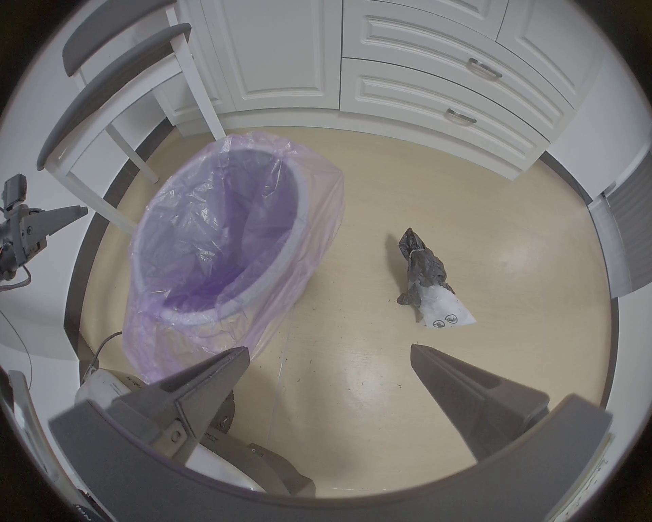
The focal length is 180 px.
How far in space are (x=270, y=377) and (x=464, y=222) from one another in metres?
0.639

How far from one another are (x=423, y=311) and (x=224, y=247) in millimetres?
379

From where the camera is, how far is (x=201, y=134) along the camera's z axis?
0.615 m

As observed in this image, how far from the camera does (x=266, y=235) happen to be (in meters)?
0.186

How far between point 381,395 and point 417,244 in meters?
0.312

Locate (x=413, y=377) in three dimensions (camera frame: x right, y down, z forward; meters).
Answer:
(0.185, 0.244, 0.307)

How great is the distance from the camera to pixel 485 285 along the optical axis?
365 mm

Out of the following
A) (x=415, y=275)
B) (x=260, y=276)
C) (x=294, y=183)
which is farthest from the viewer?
(x=415, y=275)

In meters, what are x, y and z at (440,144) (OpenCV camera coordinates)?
(0.429, -0.434, 0.508)

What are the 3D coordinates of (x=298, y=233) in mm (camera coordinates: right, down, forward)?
(-23, -23, 147)

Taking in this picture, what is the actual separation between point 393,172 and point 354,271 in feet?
1.134

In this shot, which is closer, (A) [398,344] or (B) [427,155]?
(A) [398,344]

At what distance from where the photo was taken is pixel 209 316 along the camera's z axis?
12.4 centimetres

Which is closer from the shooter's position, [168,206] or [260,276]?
[260,276]

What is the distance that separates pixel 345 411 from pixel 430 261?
332mm

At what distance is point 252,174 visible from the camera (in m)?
0.204

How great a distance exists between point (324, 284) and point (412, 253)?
18.8 centimetres

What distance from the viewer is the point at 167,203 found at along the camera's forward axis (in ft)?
0.598

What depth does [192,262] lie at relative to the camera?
207 mm

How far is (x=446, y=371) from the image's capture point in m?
0.059

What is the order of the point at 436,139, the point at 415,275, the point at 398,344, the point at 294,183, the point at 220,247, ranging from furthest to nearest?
the point at 436,139 → the point at 398,344 → the point at 415,275 → the point at 220,247 → the point at 294,183

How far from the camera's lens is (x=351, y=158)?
1.676ft

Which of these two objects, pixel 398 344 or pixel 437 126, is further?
pixel 437 126
